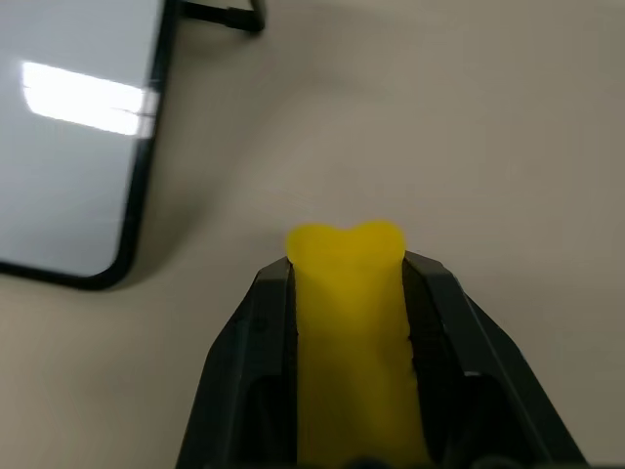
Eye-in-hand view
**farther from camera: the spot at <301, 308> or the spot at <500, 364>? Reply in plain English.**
I'd go with the spot at <301, 308>.

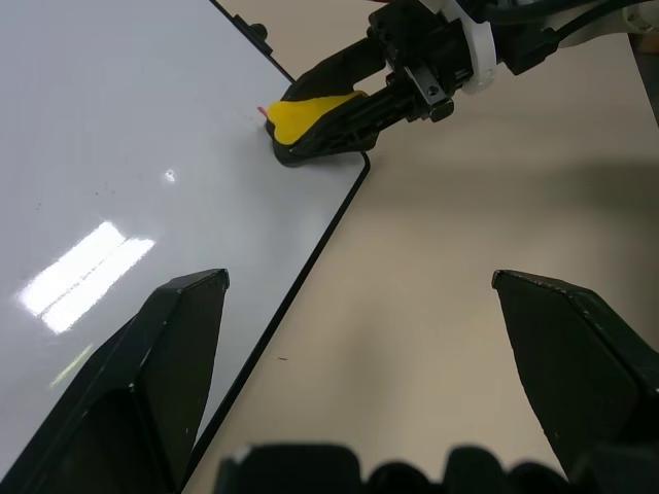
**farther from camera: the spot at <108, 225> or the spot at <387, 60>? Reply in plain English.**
I'd go with the spot at <387, 60>.

